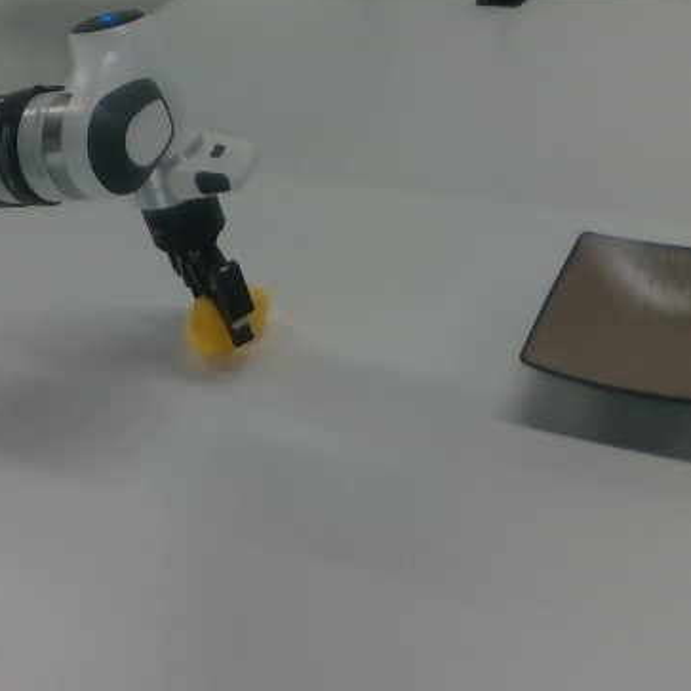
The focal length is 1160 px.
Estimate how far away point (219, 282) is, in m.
1.09
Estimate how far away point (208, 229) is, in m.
1.10
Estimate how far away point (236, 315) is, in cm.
111.2
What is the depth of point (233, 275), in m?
1.09
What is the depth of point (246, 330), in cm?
114.5
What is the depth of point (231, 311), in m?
1.11
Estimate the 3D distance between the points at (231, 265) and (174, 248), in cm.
5.8
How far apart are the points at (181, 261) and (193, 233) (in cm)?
6.5
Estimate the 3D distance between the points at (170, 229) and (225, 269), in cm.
6.5
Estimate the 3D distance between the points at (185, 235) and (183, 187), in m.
0.06
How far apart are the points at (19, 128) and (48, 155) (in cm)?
3.8
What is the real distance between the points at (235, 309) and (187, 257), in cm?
7.6
